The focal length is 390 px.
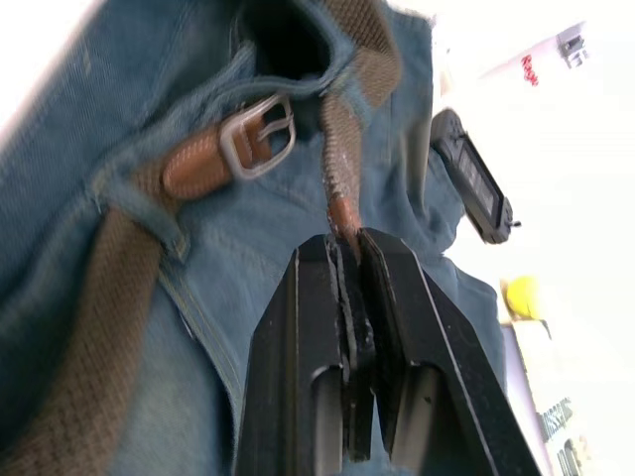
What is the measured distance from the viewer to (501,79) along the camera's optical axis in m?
0.604

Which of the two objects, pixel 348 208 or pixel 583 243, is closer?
pixel 348 208

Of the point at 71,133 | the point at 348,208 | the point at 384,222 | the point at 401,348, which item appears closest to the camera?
the point at 401,348

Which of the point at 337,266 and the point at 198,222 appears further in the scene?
the point at 198,222

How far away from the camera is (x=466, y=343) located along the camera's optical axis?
2.41 inches

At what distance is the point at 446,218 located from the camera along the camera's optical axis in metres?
0.452

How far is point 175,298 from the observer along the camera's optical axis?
16.7 cm

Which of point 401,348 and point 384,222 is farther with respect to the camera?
point 384,222

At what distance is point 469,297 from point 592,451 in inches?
12.08

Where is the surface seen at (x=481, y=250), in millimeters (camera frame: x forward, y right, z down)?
(569, 239, 22)

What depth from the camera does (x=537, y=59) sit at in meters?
0.577

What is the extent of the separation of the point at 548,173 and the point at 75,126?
65.6cm

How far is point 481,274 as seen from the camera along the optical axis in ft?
1.742

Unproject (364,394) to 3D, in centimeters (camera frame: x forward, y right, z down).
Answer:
(6.5, 0.8, 2.6)

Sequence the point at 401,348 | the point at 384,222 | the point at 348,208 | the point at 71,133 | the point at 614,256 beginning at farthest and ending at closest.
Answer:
the point at 614,256 > the point at 384,222 > the point at 71,133 > the point at 348,208 > the point at 401,348

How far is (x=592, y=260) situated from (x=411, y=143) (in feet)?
1.194

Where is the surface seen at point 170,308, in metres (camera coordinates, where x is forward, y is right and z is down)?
(0.167, -0.063, 0.031)

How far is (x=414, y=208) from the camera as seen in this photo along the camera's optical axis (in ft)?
1.252

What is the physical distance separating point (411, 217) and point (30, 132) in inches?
11.50

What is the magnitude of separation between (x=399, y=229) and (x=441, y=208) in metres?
0.117

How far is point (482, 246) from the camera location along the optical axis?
0.575 m

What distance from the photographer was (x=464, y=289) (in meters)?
0.435

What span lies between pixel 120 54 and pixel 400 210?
252 millimetres
